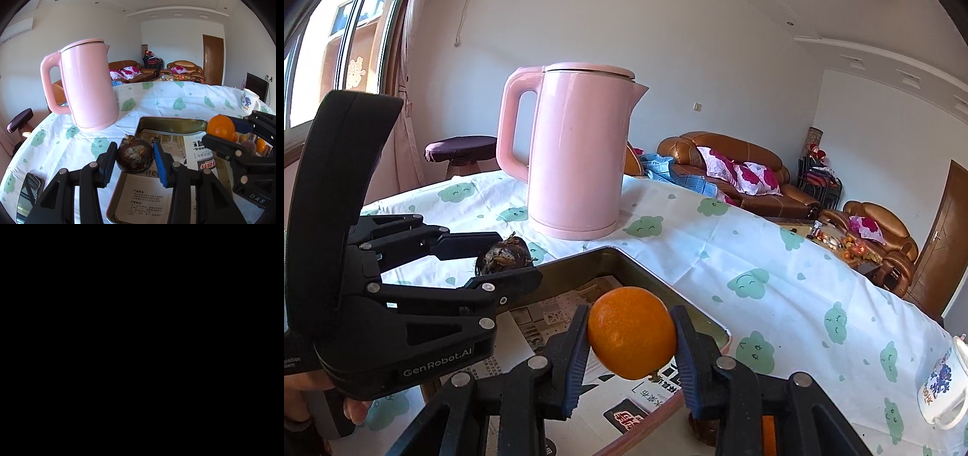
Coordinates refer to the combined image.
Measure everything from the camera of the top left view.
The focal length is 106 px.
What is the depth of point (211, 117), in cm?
26.9
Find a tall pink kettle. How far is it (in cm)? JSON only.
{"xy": [86, 84], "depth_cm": 21.2}
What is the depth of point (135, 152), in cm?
10.1
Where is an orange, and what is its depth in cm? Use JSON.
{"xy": [220, 127], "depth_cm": 8.3}
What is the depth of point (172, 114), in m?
0.30
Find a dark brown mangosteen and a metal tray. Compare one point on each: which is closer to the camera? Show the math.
Dark brown mangosteen: at (135, 159), depth ≈ 9.7 cm
Metal tray: at (171, 121), depth ≈ 21.2 cm
Compare the depths: 9.7 < 21.2
Closer: dark brown mangosteen
